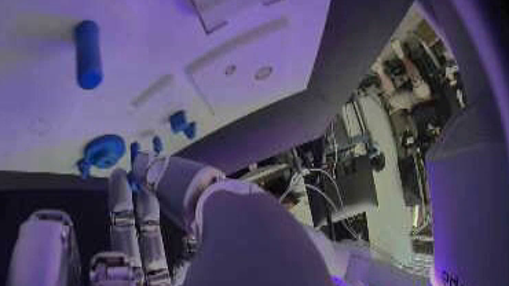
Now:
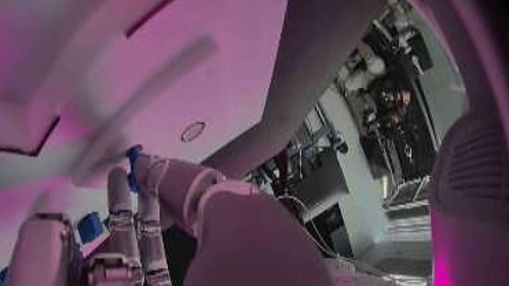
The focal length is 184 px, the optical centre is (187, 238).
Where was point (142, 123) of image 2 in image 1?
[240, 52]
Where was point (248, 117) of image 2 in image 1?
[297, 83]
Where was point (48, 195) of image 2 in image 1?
[169, 76]
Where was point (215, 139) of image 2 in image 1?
[272, 90]
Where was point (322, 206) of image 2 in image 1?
[351, 211]
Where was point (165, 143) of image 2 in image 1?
[245, 74]
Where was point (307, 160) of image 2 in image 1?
[342, 163]
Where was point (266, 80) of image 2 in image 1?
[312, 55]
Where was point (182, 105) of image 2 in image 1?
[262, 51]
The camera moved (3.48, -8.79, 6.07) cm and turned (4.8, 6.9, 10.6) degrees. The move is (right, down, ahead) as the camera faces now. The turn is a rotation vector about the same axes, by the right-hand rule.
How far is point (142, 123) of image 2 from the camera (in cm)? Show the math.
Same point in image 1: (240, 52)
Lens distortion: too large to triangulate
Depth: about 10.0 cm
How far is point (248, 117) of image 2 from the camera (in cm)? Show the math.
Same point in image 1: (297, 83)
Lens distortion: too large to triangulate
Depth: about 18.6 cm
